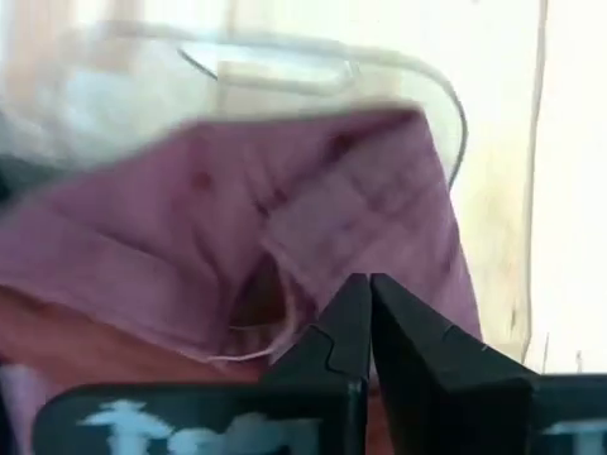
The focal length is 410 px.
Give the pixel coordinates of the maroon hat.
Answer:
(252, 215)

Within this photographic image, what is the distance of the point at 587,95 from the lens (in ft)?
0.838

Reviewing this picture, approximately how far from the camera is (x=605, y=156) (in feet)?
0.835

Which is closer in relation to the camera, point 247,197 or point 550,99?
point 247,197

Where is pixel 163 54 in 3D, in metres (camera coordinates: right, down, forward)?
(-0.086, -0.108, 0.263)

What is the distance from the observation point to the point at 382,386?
0.297ft

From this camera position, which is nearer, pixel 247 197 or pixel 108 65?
pixel 247 197

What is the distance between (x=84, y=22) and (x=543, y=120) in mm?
298

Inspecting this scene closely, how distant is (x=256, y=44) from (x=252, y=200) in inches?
4.65

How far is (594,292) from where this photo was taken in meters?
0.253

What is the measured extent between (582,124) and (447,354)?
0.872ft

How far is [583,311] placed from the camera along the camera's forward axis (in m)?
0.253

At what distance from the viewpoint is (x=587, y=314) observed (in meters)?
0.253

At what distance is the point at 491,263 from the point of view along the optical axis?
255 millimetres

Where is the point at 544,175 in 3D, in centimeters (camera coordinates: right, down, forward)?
(15.7, -3.4, 25.5)

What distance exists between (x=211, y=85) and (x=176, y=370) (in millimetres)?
171

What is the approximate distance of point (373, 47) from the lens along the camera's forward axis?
259 mm
